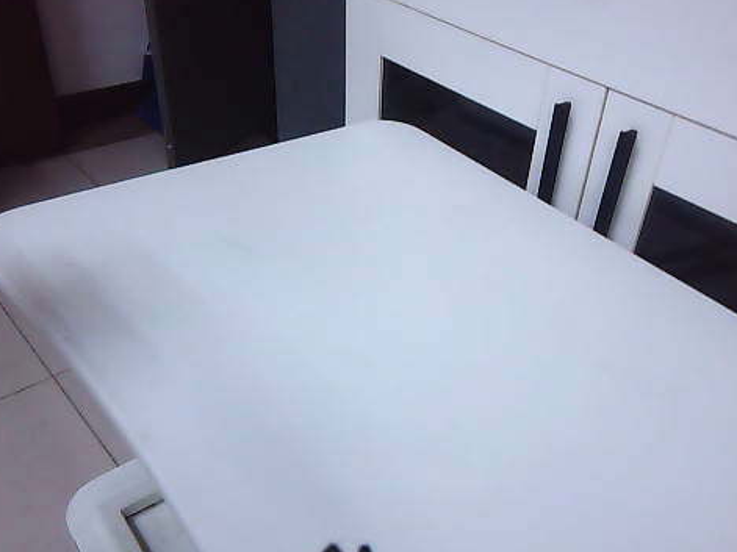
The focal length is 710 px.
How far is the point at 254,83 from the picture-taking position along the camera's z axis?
93.01 inches

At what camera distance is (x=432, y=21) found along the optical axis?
80.6 centimetres

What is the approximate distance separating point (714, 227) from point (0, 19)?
83.86 inches

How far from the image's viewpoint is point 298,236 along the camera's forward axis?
635mm

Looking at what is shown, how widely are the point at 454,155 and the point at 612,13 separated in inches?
8.75

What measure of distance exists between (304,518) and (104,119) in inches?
97.87

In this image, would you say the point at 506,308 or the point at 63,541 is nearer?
the point at 506,308

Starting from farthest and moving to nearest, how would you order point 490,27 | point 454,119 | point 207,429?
1. point 454,119
2. point 490,27
3. point 207,429

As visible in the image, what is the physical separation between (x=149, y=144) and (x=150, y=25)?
562 mm

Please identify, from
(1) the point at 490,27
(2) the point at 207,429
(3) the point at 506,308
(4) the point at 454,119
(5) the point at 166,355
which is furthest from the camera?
(4) the point at 454,119

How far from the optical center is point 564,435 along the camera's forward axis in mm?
458

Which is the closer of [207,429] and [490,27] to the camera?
[207,429]

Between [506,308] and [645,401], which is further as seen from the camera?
[506,308]

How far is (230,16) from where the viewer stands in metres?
2.171

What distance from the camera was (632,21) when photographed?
611mm

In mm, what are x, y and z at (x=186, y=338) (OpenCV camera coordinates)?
(-130, 45, 521)

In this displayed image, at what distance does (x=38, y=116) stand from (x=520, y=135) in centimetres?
200.9

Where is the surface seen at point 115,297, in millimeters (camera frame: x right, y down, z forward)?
(-192, 17, 555)

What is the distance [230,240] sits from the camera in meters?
0.626

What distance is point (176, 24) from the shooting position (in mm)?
2053

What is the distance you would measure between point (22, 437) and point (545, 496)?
51.76 inches

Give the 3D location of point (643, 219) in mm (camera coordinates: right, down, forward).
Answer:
(265, -54, 673)

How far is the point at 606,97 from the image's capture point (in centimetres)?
65.9
